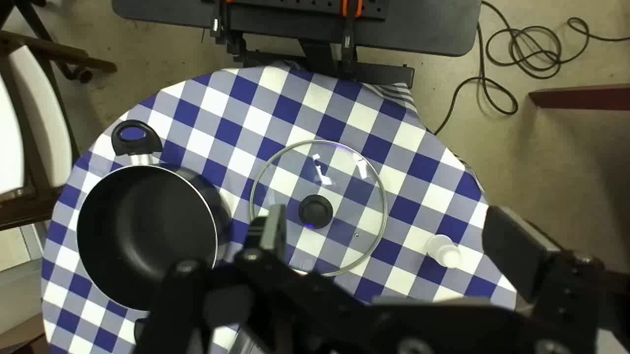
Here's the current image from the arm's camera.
- What is the distance between the camera and the white bottle? Report lengths in m. Answer in JSON.
- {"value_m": 0.544}
- I'm about to grab the black knob. How wide is it? Report lengths in m. Answer in JSON.
- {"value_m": 0.056}
- Length of the straight line joining the black knob at [315, 211] and the white bottle at [443, 250]? Report lengths in m. Answer in JSON.
- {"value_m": 0.204}
